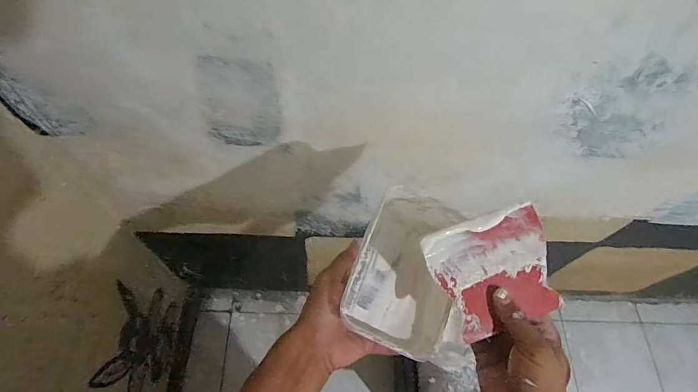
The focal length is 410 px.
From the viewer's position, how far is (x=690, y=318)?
139.2 centimetres

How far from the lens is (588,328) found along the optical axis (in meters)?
1.426

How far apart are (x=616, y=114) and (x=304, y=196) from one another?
0.566m

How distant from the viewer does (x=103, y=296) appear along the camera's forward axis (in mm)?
884

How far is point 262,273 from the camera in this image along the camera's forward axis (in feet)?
4.630

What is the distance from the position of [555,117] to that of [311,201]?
19.01 inches

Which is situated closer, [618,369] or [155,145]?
[155,145]

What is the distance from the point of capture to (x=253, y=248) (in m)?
1.393

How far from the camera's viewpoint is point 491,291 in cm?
38.3

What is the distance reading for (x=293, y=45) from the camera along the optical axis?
49.9cm

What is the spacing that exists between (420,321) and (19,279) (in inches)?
23.70

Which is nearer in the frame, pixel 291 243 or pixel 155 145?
pixel 155 145

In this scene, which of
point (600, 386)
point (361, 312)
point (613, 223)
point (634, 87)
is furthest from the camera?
point (600, 386)

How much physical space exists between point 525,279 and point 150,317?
0.984 m

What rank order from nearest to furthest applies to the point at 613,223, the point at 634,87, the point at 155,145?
the point at 634,87 → the point at 155,145 → the point at 613,223

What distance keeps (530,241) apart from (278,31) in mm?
364

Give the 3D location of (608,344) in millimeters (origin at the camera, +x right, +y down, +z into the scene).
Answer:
(898, 516, 1405)

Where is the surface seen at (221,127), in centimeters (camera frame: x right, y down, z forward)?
(-20.0, -10.7, 63.4)

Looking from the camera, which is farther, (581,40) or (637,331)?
(637,331)

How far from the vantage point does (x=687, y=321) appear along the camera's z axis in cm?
138.9

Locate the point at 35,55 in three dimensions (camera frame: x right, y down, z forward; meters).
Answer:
(-0.395, -0.177, 0.511)

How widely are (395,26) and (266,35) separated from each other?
0.153 m

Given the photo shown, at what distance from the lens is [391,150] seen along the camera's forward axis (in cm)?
67.1
